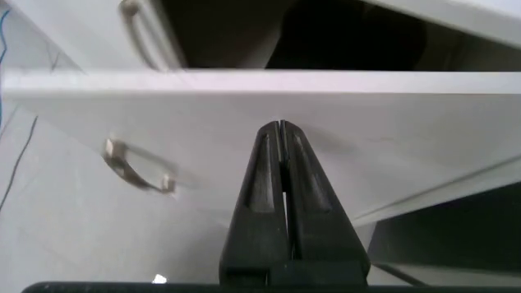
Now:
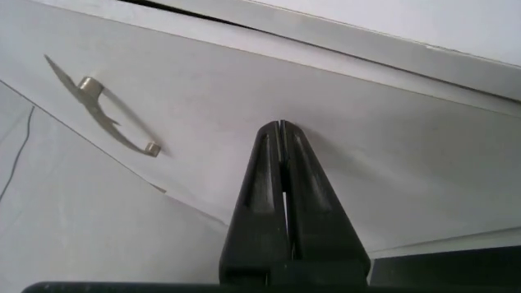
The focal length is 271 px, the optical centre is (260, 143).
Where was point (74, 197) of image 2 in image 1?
[90, 161]
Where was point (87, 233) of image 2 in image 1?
[102, 194]
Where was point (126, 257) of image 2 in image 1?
[138, 219]
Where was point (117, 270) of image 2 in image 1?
[129, 230]
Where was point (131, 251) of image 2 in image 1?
[143, 214]
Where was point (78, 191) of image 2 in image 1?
[94, 155]
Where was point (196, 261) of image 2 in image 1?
[204, 227]
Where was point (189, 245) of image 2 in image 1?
[198, 212]
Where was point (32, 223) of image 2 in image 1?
[50, 182]
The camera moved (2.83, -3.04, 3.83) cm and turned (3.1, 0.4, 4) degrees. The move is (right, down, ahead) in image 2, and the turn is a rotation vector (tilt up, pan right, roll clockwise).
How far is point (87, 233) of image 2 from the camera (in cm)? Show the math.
Match in image 1: (102, 194)
Lens distortion: small
Without the rotation = (102, 194) rotated by (-3.1, -0.4, -4) degrees = (102, 221)
Parallax in x = 102 - 87 = 15 px
Pixels from centre = 102 - 260 = -158 px
Depth = (focal length * move right - pixels from centre * move ahead) / parallax = (271 * 2.83 - (-158) * 3.83) / 15 = (766.93 - (-605.14)) / 15 = 1372.07 / 15 = 91.5 cm
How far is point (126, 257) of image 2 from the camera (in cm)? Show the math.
Match in image 1: (138, 219)
Lens distortion: small
Without the rotation = (138, 219) rotated by (-3.1, -0.4, -4) degrees = (140, 244)
Parallax in x = 140 - 126 = 14 px
Pixels from centre = 140 - 260 = -120 px
Depth = (focal length * move right - pixels from centre * move ahead) / parallax = (271 * 2.83 - (-120) * 3.83) / 14 = (766.93 - (-459.6)) / 14 = 1226.53 / 14 = 87.6 cm
